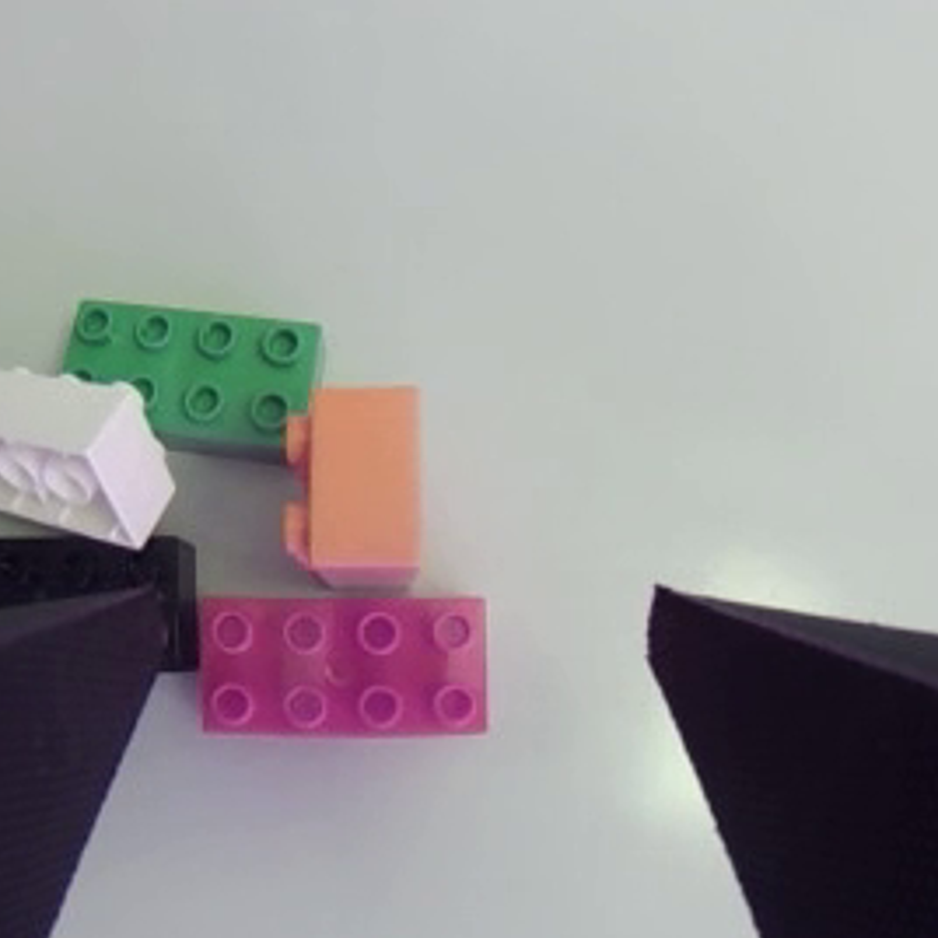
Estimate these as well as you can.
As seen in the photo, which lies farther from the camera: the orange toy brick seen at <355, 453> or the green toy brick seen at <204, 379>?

The farther one is the green toy brick.

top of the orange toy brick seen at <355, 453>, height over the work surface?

Its top is 63 mm up.

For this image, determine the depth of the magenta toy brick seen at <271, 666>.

Around 165 mm.

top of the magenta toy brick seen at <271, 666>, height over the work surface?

Its top is 23 mm up.

